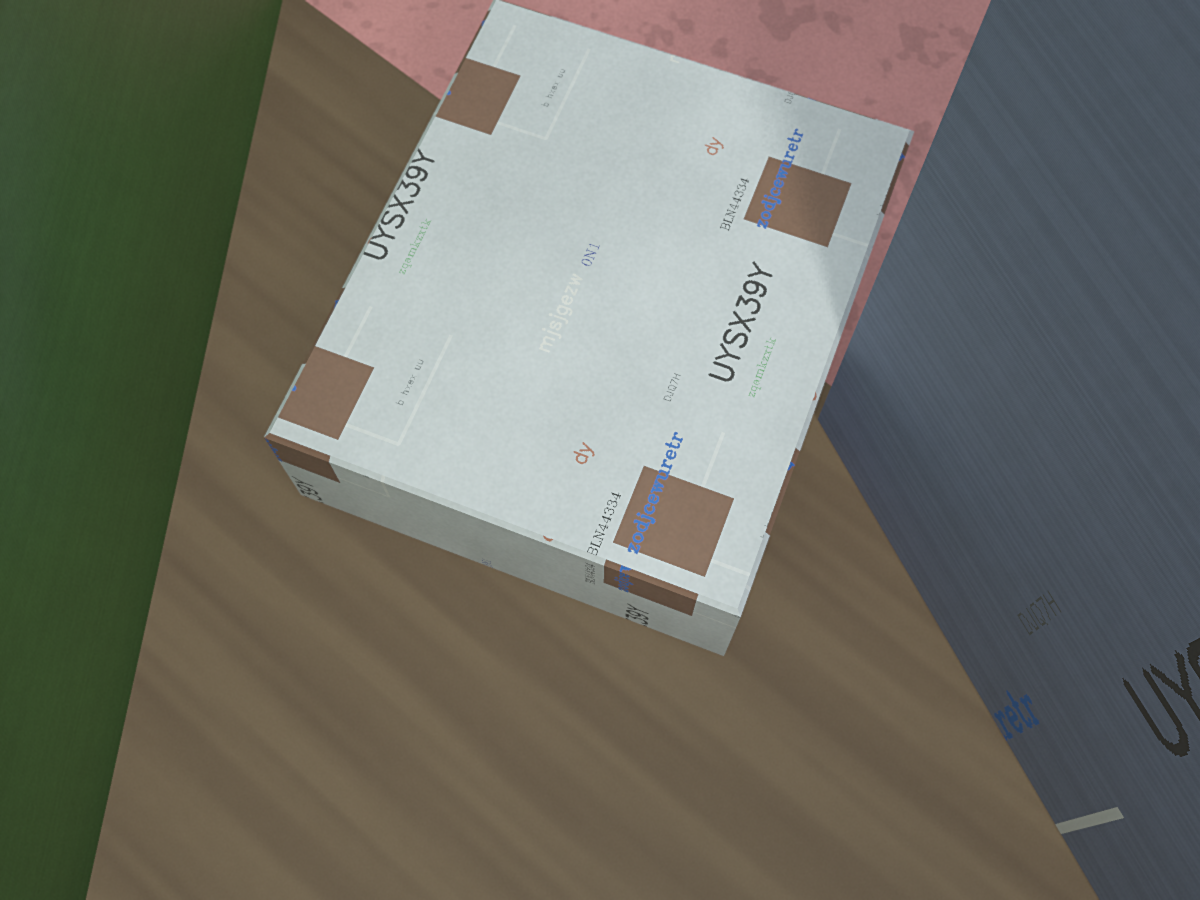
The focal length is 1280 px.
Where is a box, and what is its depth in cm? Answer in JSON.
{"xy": [595, 321], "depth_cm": 19.8}
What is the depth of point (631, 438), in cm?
19.1
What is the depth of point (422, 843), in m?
0.196
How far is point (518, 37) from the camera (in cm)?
21.8
